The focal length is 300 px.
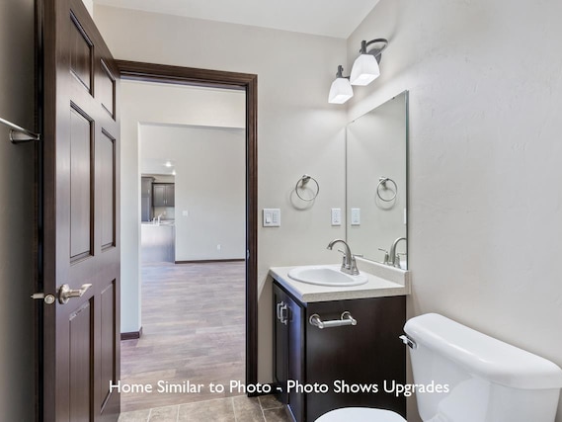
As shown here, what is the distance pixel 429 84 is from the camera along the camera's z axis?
1.48m

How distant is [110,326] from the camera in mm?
1620

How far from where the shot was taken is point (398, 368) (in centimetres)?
162

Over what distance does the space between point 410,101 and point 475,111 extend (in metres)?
0.43

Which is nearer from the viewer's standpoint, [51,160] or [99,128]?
[51,160]

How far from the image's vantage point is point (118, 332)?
5.77ft

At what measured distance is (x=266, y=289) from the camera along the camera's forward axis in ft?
6.73

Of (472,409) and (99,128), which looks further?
(99,128)

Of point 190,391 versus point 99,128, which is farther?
point 190,391

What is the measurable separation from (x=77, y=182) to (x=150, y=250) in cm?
643

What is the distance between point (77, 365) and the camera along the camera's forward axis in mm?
1206

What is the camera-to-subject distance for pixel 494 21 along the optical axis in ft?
3.75

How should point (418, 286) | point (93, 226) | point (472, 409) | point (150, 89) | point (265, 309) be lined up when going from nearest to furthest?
point (472, 409) → point (93, 226) → point (418, 286) → point (265, 309) → point (150, 89)

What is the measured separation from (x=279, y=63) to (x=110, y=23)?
1068mm

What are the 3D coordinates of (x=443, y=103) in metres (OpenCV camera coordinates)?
(0.74, -0.49, 1.39)

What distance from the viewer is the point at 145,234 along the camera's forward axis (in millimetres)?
7497

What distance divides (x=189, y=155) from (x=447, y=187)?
598 cm

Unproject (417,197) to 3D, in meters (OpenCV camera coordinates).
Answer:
(0.70, -0.07, 1.57)

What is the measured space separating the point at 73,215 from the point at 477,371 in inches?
58.2

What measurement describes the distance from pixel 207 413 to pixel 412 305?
1.38 meters

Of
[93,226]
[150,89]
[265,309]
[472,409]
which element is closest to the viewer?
[472,409]

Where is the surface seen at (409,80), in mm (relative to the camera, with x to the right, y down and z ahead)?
(677, -689, 1608)

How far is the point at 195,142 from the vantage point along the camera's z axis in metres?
6.57
